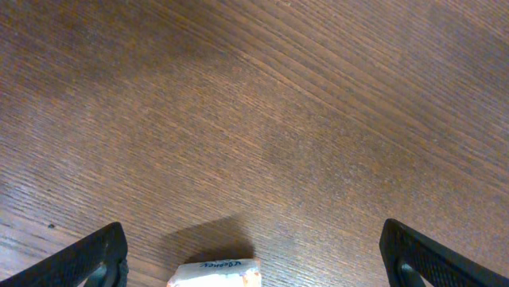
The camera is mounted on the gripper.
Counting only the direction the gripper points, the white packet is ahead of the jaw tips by 3.0 cm.
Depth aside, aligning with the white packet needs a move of 1.6 cm left and 6.0 cm down.
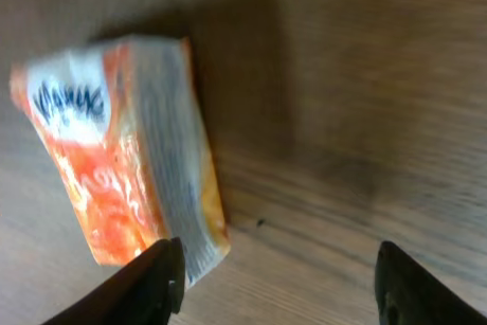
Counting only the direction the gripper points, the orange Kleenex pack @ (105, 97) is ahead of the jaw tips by 1.6 cm.
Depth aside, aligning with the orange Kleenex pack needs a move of 4.4 cm left and 4.2 cm up.
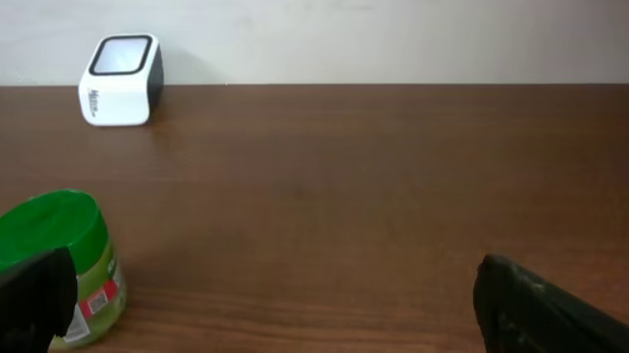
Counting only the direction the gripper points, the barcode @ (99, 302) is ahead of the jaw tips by 11.2 cm.
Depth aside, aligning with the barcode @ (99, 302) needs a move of 10.4 cm left and 13.4 cm down.
